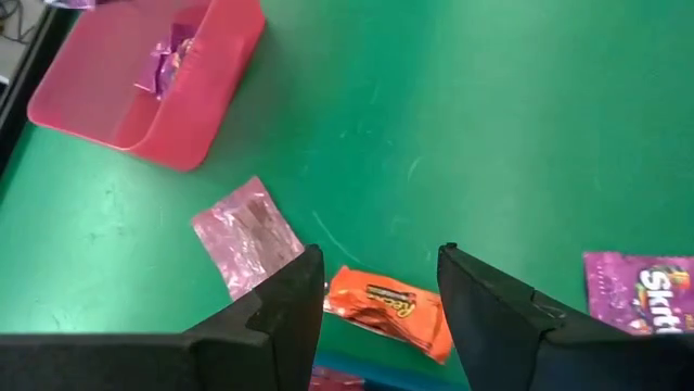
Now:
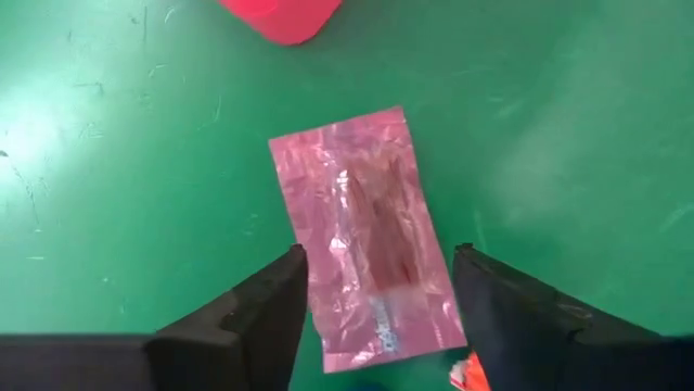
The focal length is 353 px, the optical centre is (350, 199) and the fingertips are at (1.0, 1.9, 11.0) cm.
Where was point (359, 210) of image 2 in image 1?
[247, 236]
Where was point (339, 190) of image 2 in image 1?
[234, 231]
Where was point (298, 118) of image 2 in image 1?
[204, 204]
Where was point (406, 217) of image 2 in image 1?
[273, 229]
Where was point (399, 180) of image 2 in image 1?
[265, 212]
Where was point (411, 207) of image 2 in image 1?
[275, 223]
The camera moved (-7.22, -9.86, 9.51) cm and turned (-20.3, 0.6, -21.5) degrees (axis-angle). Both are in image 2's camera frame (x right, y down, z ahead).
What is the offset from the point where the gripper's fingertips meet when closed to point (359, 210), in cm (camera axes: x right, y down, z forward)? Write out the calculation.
Match in image 1: (247, 236)
Lens distortion: small
With the camera's turn undone = (247, 236) rotated by (20.3, -0.6, 21.5) degrees = (256, 68)
Parallax in y = 68 - 210 = -142 px
Pixels from centre = 68 - 199 = -131 px
Depth = (focal length · move down - pixels from centre · move ahead) / parallax = (353 · (-9.86) - (-131) · 9.51) / (-142) = (-3480.58 - (-1245.81)) / (-142) = -2234.77 / (-142) = 15.7 cm
Right of the camera = (x - centre x) · depth / focal length = (359 - 350) · 15.7 / 353 = 0.4 cm
Down from the camera = (y - centre y) · depth / focal length = (210 - 199) · 15.7 / 353 = 0.5 cm
From the fingertips = (right, down, depth) - fingertips = (0.4, 0.5, 15.7) - (1.0, 1.9, 11.0) = (-0.6, -1.4, 4.7) cm
Between the fingers? no
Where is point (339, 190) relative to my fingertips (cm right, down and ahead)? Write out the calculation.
Match in image 1: (234, 231)
Lens distortion: small
With the camera's turn undone = (234, 231) rotated by (20.3, -0.6, 21.5) degrees = (244, 57)
Parallax in y = 57 - 190 = -133 px
Pixels from centre = 57 - 199 = -142 px
Depth = (focal length · move down - pixels from centre · move ahead) / parallax = (353 · (-9.86) - (-142) · 9.51) / (-133) = (-3480.58 - (-1350.42)) / (-133) = -2130.16 / (-133) = 16.0 cm
Right of the camera = (x - centre x) · depth / focal length = (339 - 350) · 16.0 / 353 = -0.5 cm
Down from the camera = (y - centre y) · depth / focal length = (190 - 199) · 16.0 / 353 = -0.4 cm
From the fingertips = (right, down, depth) - fingertips = (-0.5, -0.4, 16.0) - (1.0, 1.9, 11.0) = (-1.5, -2.3, 5.0) cm
Between the fingers? no
